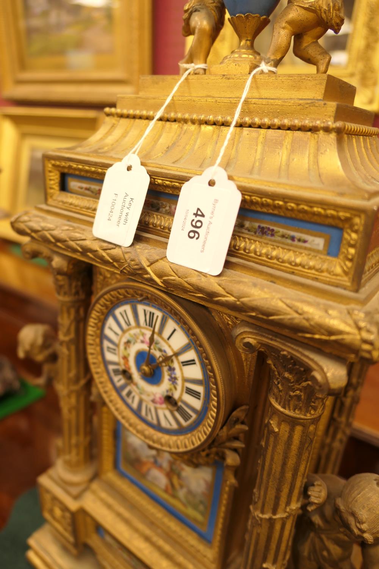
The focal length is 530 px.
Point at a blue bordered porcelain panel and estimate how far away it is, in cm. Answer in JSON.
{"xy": [245, 219], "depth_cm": 27.3}
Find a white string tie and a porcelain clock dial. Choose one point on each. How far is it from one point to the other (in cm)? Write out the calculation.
White string tie: pixel (239, 109), depth ≈ 27.9 cm
Porcelain clock dial: pixel (157, 367), depth ≈ 33.4 cm
Gap in the image plane ≈ 15.1 cm
Depth gap = 33.4 − 27.9 = 5.5 cm
Straight-line distance = √(gap in the image plane² + depth gap²) = √(15.1² + 5.5²) = 16.1 cm
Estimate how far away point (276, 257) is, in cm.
26.3
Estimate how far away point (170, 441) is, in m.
0.344
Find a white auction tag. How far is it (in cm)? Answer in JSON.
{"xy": [204, 222], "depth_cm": 27.4}
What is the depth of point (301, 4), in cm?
28.7
